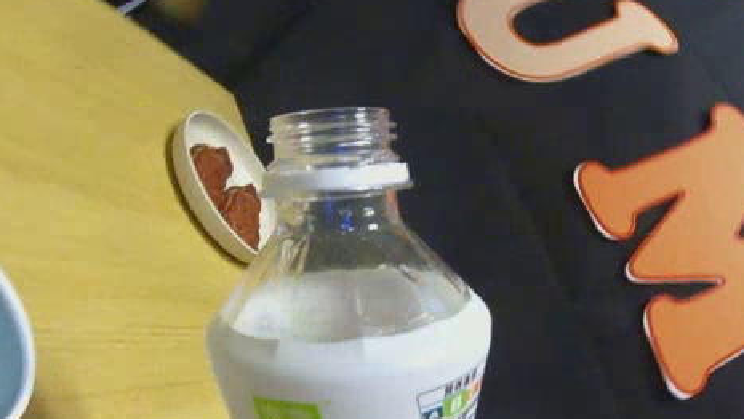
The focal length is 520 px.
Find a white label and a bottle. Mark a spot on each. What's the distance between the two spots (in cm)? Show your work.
White label: at (352, 410), depth ≈ 8.4 cm
Bottle: at (352, 325), depth ≈ 8.5 cm
Offset in the image plane ≈ 1.6 cm
Depth offset = 8.5 - 8.4 = 0.1 cm
Straight-line distance = sqrt(offset in the image plane^2 + depth offset^2) = sqrt(1.6^2 + 0.1^2) = 1.6 cm
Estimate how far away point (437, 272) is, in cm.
9.7
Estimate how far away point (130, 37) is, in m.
0.49
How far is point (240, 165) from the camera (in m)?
0.57
